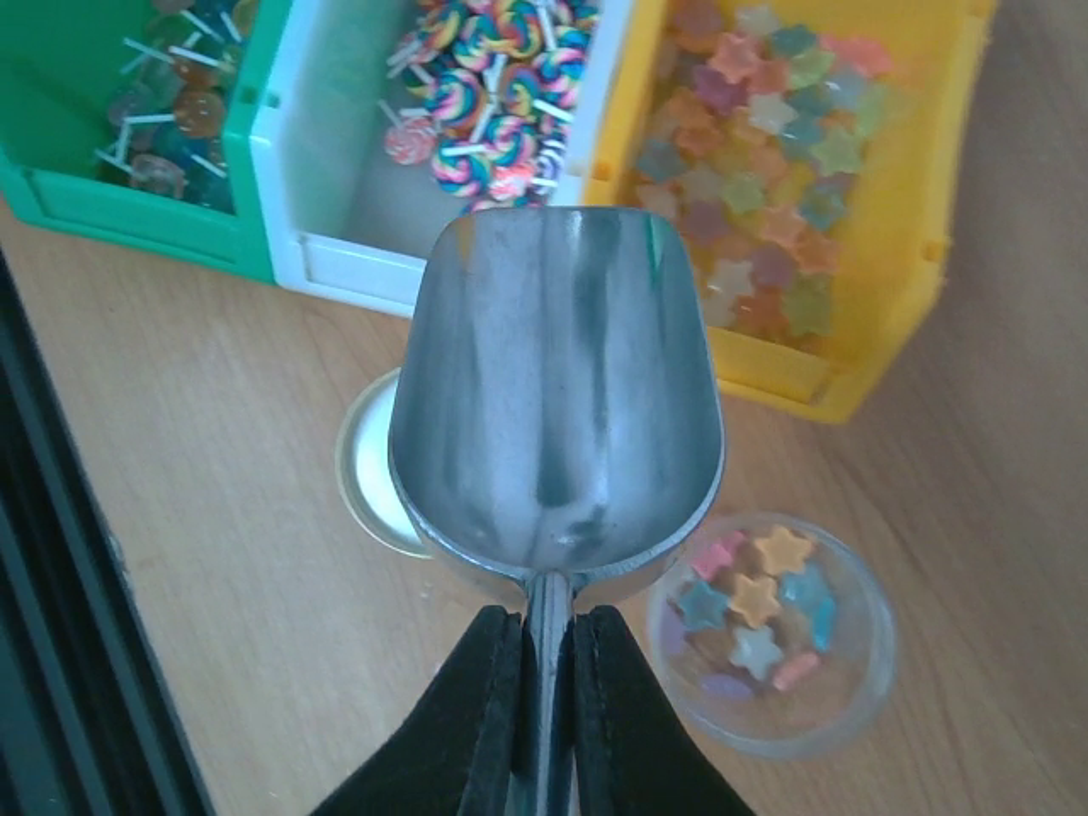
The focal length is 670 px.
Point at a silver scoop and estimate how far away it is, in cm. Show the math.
Position in the image: (556, 437)
Edge pixels: (407, 510), (706, 510)
Apparent span = 706 − 407 = 299 px
Actual span ≈ 4.6 cm
Distance from the camera = focal length × actual span / apparent span = 670 × 4.6 / 299 = 10.3 cm
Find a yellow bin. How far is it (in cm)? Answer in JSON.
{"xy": [893, 237], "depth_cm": 24.1}
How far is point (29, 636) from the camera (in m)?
0.30
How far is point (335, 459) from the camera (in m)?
0.30
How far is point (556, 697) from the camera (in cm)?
7.7
